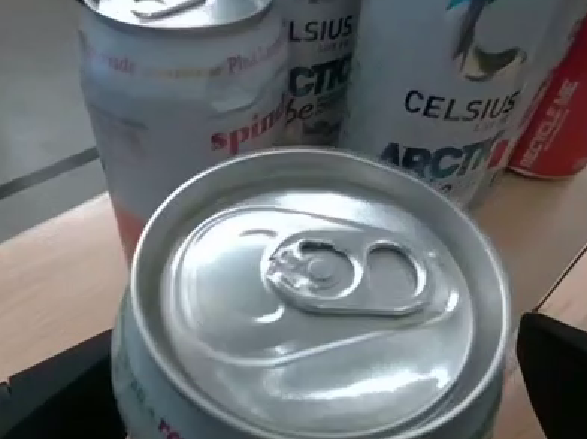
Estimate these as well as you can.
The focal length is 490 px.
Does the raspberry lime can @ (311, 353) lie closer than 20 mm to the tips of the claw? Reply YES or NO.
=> NO
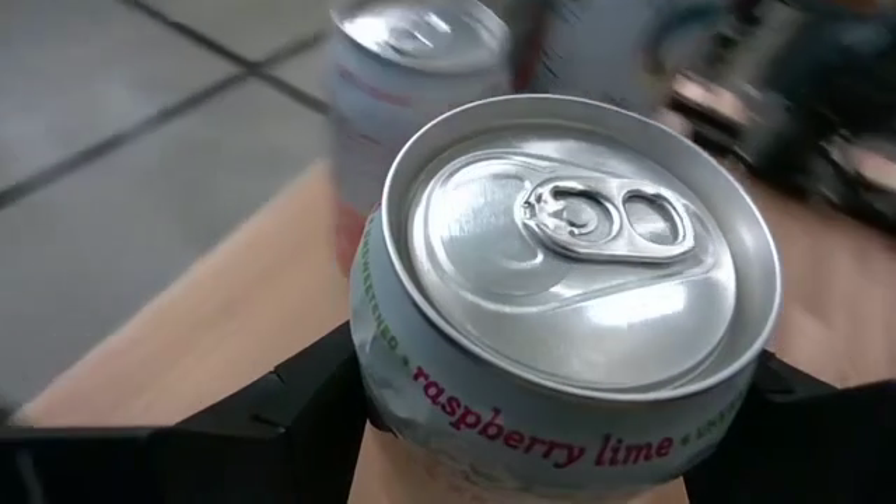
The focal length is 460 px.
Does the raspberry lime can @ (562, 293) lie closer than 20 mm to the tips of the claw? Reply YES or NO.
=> NO
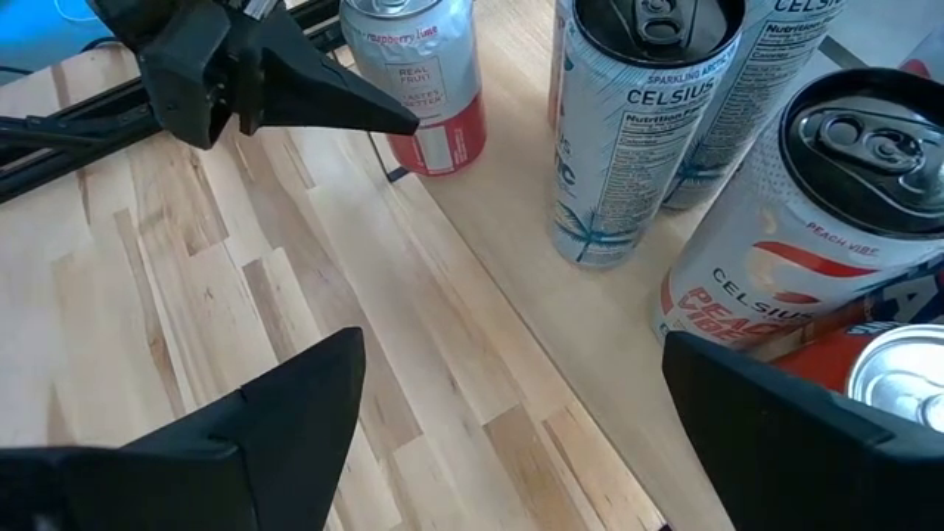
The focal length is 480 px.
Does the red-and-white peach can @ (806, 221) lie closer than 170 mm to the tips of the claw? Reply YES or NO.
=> YES
